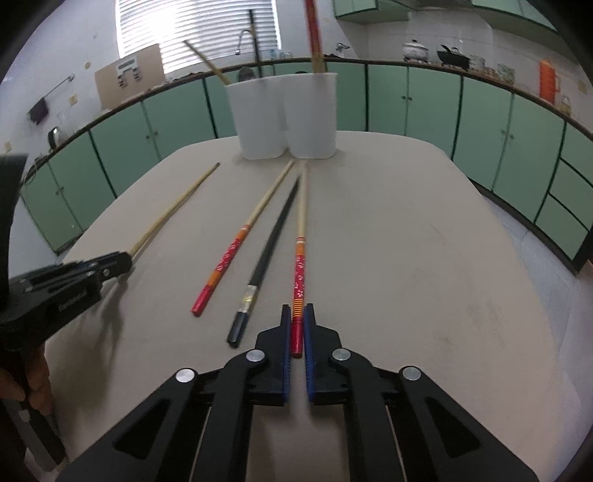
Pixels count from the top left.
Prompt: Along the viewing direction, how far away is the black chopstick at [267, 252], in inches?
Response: 6.6 in, roughly.

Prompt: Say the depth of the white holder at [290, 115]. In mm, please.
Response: It's about 263 mm away.

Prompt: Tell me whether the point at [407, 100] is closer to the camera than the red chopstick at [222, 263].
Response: Nope.

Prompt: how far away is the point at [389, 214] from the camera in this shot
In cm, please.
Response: Approximately 19.2 cm.

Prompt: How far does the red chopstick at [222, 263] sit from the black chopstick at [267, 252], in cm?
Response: They're about 3.4 cm apart.

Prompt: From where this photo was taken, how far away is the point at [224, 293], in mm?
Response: Around 147 mm.

